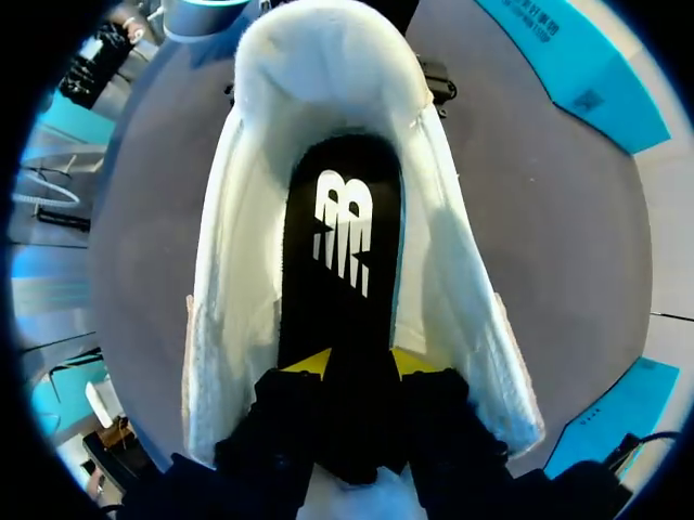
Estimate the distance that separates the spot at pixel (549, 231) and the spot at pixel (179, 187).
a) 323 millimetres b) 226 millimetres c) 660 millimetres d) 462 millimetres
a) 323 millimetres

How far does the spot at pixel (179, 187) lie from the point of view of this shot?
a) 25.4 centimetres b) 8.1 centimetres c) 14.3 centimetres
c) 14.3 centimetres

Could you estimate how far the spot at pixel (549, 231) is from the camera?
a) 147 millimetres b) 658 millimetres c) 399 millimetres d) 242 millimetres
a) 147 millimetres

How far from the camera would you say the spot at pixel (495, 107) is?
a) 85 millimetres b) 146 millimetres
b) 146 millimetres

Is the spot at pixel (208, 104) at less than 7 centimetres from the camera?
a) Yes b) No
b) No

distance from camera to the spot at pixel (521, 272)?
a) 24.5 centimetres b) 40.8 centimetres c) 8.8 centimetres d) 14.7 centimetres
d) 14.7 centimetres

